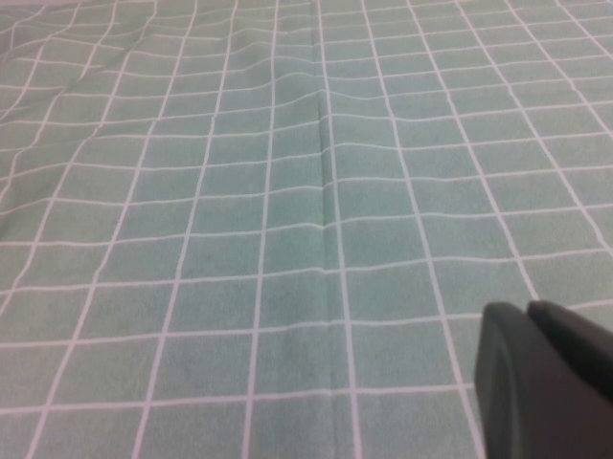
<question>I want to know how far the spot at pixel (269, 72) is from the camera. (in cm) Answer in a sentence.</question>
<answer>The depth of the spot at pixel (269, 72) is 50.5 centimeters.</answer>
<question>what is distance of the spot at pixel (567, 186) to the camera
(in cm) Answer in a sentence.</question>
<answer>The spot at pixel (567, 186) is at a depth of 34.5 centimeters.</answer>
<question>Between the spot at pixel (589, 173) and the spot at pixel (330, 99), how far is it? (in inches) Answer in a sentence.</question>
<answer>The spot at pixel (330, 99) and the spot at pixel (589, 173) sit about 7.7 inches from each other.</answer>
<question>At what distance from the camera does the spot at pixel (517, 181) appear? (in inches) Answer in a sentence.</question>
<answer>The spot at pixel (517, 181) sits 13.9 inches from the camera.</answer>
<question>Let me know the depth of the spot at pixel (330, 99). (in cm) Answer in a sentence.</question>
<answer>The z-distance from the camera to the spot at pixel (330, 99) is 45.4 centimeters.</answer>
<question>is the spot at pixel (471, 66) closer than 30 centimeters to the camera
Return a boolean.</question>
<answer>False</answer>
